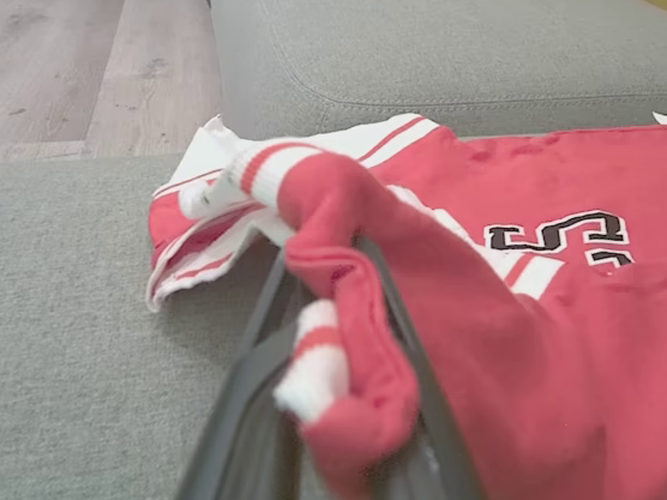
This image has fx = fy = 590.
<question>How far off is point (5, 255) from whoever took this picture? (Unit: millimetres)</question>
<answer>Around 234 millimetres.</answer>
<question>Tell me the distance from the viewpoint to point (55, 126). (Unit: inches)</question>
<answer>About 43.8 inches from the camera.</answer>
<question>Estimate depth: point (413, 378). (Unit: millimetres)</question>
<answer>It's about 72 millimetres away.</answer>
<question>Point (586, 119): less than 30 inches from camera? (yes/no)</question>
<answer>yes</answer>
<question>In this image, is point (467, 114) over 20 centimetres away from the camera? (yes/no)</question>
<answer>yes</answer>
